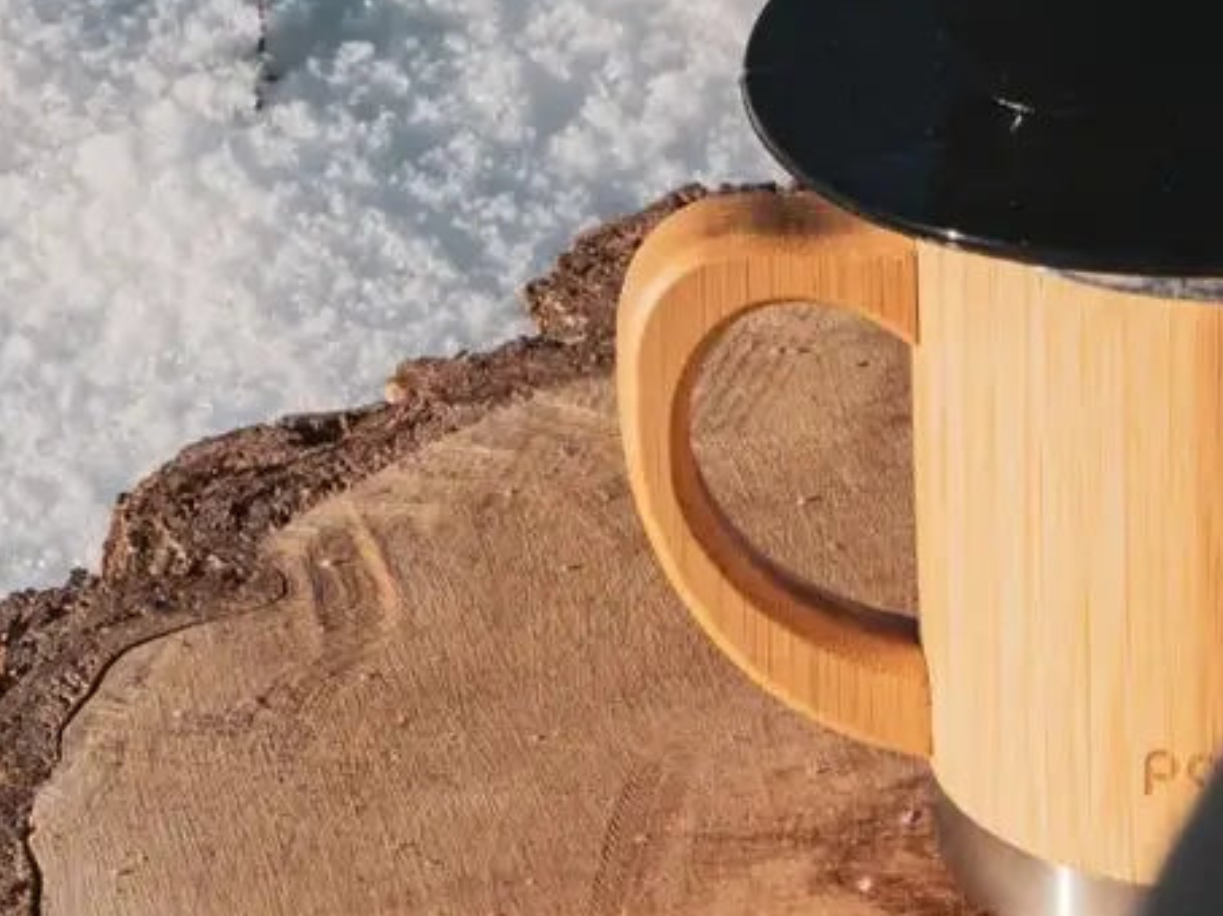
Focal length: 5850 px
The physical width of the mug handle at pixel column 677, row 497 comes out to 38 millimetres.
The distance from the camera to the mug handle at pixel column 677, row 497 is 703 millimetres.
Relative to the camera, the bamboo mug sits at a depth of 680 millimetres.
